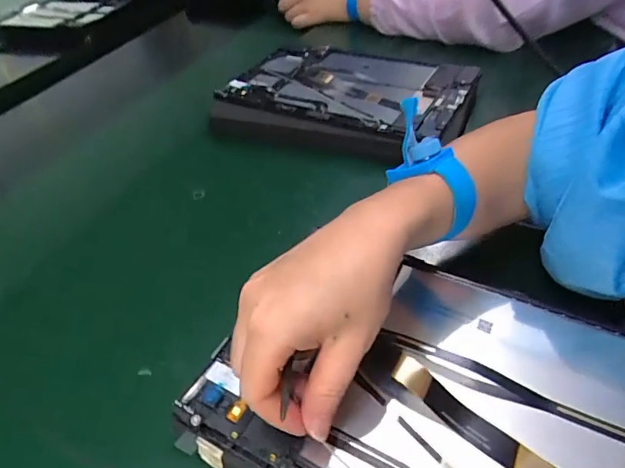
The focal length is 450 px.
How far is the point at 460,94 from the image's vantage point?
428 millimetres

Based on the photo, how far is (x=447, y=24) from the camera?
21.71 inches

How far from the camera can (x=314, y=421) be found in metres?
0.194

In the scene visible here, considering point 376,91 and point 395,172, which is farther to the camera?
point 376,91

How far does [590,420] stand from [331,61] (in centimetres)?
42.2

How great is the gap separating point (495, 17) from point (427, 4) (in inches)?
3.22

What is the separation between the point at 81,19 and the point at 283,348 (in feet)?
2.628

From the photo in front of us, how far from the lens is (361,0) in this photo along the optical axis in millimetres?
610

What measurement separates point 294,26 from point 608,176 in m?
0.569

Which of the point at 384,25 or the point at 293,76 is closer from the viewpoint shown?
the point at 293,76

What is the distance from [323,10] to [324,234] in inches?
22.34

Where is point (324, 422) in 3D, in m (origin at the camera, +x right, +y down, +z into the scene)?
(0.005, 0.081, 0.194)

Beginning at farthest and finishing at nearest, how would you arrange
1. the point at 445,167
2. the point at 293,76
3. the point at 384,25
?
1. the point at 384,25
2. the point at 293,76
3. the point at 445,167

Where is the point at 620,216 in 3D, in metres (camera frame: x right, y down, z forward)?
(0.145, -0.008, 0.213)

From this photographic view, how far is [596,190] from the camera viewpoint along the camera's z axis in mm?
215

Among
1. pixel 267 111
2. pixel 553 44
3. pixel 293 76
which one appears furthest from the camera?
pixel 553 44

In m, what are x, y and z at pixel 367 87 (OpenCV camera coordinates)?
(0.055, -0.149, 0.456)

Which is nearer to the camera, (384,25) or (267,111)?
(267,111)

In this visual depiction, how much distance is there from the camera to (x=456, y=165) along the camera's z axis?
239 mm

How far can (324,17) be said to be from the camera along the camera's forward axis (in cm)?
67.8

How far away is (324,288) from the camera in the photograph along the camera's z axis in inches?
7.13

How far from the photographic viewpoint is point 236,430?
0.705 ft

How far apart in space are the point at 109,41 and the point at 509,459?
2.814ft
